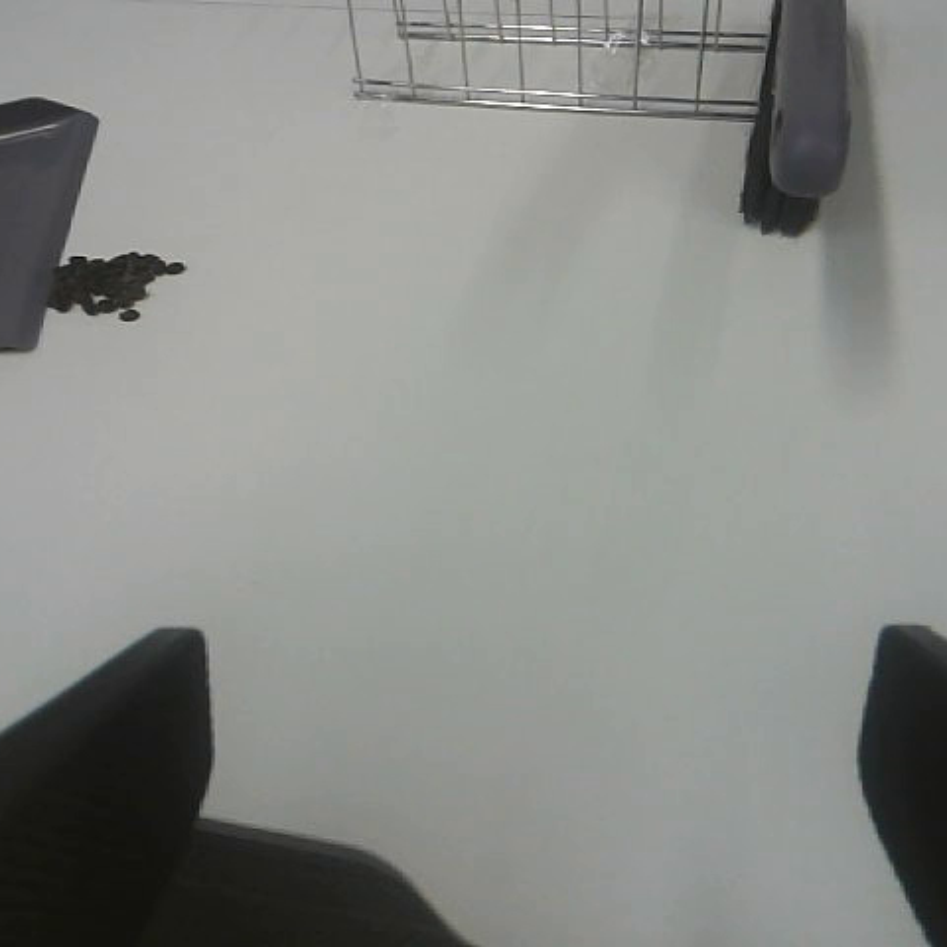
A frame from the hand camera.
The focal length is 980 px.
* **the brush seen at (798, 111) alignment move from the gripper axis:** 10.1 cm to the right, 5.5 cm up.
